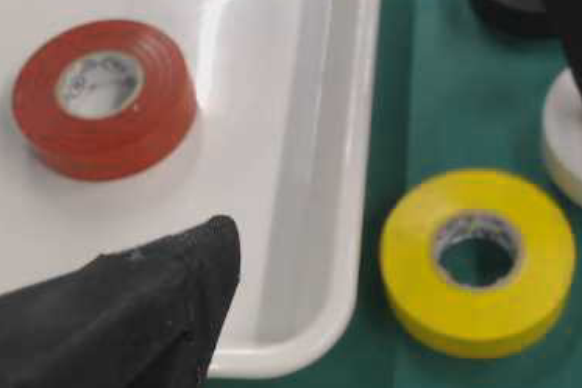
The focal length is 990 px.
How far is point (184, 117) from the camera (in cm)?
42.7
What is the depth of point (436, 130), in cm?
43.5
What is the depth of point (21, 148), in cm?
43.3
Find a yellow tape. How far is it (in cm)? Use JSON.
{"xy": [457, 318], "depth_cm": 36.7}
